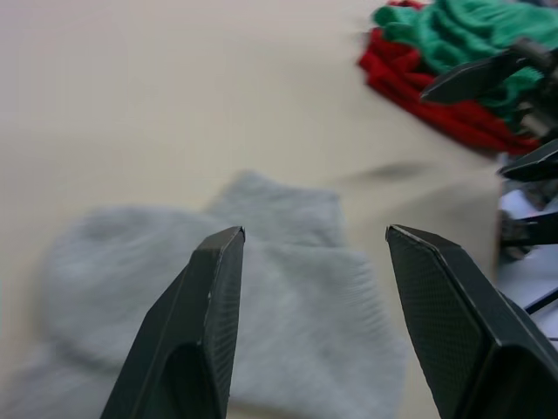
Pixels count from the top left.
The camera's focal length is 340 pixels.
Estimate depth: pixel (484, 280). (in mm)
65 millimeters
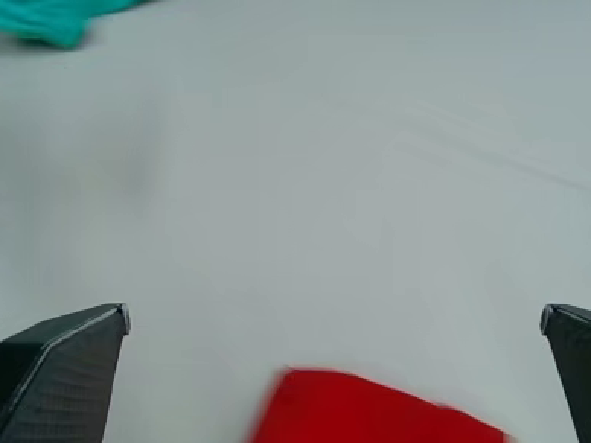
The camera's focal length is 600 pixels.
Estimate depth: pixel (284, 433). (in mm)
262 millimeters
